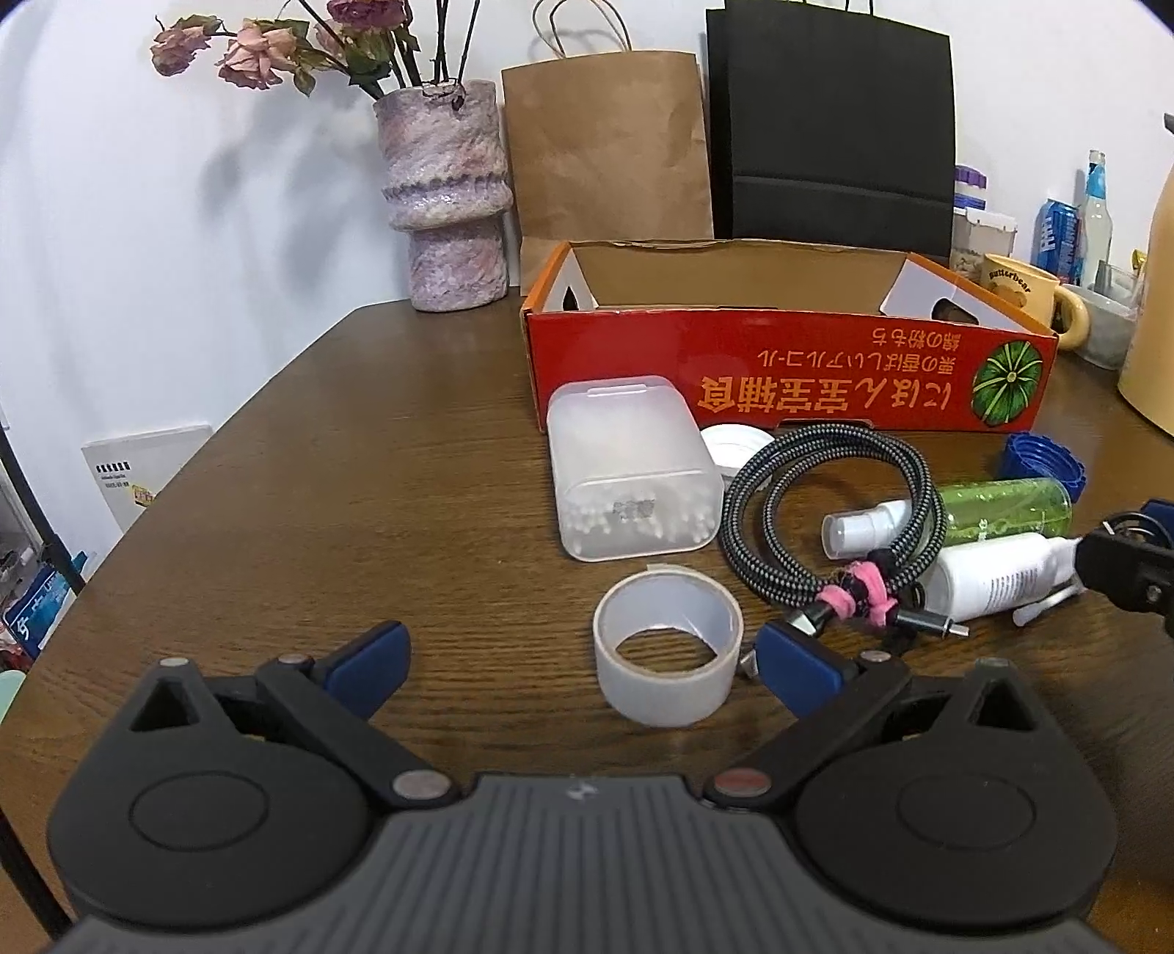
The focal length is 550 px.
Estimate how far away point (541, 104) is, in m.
0.476
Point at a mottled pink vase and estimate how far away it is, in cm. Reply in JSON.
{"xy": [446, 190], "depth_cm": 46.3}
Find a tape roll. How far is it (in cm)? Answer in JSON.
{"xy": [662, 597], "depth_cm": 17.9}
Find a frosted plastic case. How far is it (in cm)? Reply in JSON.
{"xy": [637, 481], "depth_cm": 20.5}
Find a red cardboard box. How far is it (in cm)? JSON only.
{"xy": [764, 332], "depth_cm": 26.0}
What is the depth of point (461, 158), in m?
0.448
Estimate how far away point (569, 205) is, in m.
0.526
